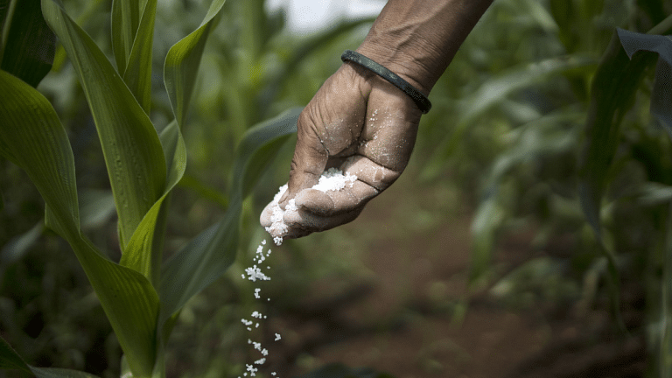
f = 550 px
please estimate depth for the black bracelet
Use centimeters. Answer in a sentence.
=> Relative to the camera, the black bracelet sits at a depth of 36.6 cm.
For this image, determine the depth of the surface at (213,256). Use centimeters. Answer in a sentence.
=> From the viewpoint of this photo, the surface at (213,256) is 38.4 cm away.
Checking: how far is the surface at (125,198) from my camera right now (centimeters)? Answer in a sentence.
=> Seen from the camera, the surface at (125,198) lies at a depth of 35.3 cm.
Tell me the distance from the viewpoint to the surface at (137,164). Use centimeters. Answer in a sentence.
=> The surface at (137,164) sits 34.6 cm from the camera.
Is the surface at (131,282) less than 73 cm out from the lens? True or false?
=> true
So how far is the surface at (213,256) from the black bracelet at (389,78) (centimeters)? Answer in a sentence.
=> The Euclidean distance from the surface at (213,256) to the black bracelet at (389,78) measures 17.2 cm.
